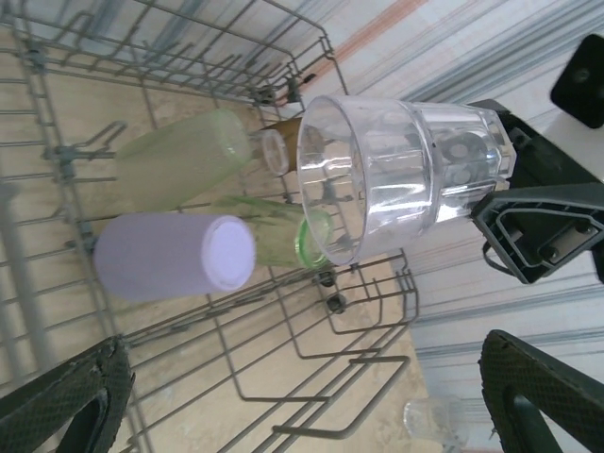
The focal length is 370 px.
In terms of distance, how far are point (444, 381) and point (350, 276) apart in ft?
1.210

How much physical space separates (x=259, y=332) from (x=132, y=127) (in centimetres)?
30.7

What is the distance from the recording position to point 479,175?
0.173m

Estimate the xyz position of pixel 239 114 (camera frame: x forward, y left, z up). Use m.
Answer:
(0.607, 0.097, 0.181)

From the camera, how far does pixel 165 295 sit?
0.315 m

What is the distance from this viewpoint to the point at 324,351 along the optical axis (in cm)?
58.0

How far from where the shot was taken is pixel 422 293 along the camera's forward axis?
0.863 meters

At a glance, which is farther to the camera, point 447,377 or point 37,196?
point 447,377

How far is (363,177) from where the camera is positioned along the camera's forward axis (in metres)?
0.147

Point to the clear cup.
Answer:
(406,175)

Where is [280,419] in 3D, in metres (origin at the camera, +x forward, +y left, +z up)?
(0.476, 0.023, -0.254)

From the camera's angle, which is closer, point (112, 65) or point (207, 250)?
point (207, 250)

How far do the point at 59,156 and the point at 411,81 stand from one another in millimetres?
677

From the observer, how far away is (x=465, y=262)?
2.632ft

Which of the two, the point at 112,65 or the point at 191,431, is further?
the point at 112,65

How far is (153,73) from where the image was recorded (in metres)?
0.493

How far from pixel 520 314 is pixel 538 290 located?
6.1cm

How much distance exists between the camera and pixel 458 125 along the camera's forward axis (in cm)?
17.3
